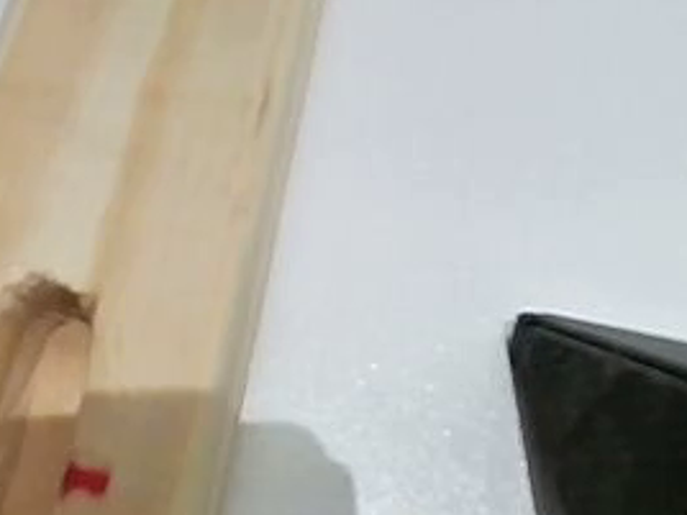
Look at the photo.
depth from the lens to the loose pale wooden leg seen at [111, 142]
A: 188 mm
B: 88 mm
B
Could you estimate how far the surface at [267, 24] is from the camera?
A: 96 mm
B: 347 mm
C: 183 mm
A
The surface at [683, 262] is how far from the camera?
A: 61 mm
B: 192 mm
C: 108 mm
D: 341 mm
C
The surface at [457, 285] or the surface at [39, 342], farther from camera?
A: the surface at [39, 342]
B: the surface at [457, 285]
B
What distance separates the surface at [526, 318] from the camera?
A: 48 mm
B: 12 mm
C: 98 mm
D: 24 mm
C
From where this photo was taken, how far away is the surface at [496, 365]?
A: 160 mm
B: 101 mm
B
